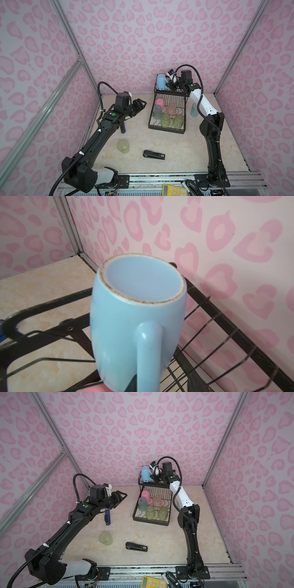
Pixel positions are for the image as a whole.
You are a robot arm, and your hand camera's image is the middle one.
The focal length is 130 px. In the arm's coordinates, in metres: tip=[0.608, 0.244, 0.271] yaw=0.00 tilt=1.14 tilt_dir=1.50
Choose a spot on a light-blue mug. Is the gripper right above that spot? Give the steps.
Light-blue mug: at (138, 313)
Going straight down, the gripper lands at: (161, 382)
Offset right in the picture ≈ -0.019 m
Offset up in the picture ≈ 0.021 m
Picture right, in the arm's axes = (cos(yaw), sin(yaw)) = (cos(0.00), sin(0.00)) = (1.000, 0.000)
Picture up, in the arm's axes = (-sin(yaw), cos(yaw)) = (0.000, 1.000)
Move = offset right × picture right + offset up × picture up = -0.019 × (1.000, 0.000) + 0.021 × (0.000, 1.000) = (-0.019, 0.021) m
Target = tip + move = (0.608, 0.244) + (-0.019, 0.021) = (0.589, 0.265) m
Length of the move = √((-0.019)² + 0.021²) = 0.028 m
Lined up (within 0.02 m)? 0.028 ≥ 0.02, so no
